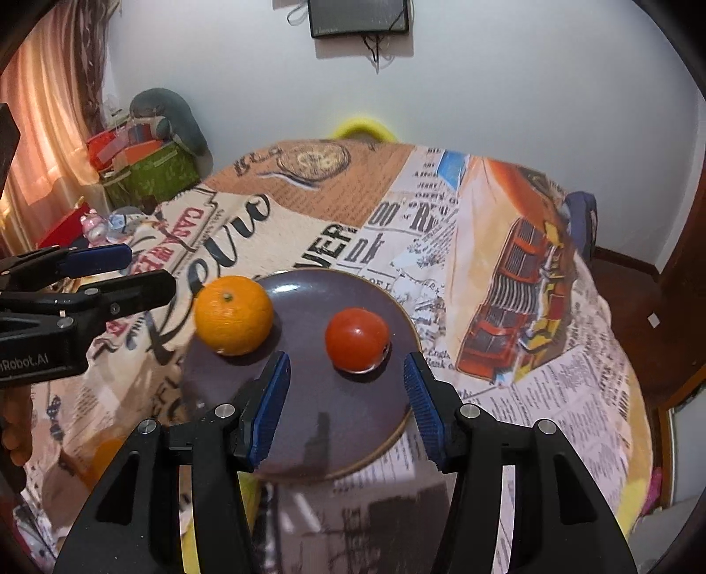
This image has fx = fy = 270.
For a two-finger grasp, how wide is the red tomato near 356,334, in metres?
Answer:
0.044m
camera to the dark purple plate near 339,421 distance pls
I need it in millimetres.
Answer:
176mm
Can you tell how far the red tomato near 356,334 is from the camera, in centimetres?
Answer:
18.0cm
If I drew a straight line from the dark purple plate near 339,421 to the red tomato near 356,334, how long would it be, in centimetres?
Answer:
6.4cm
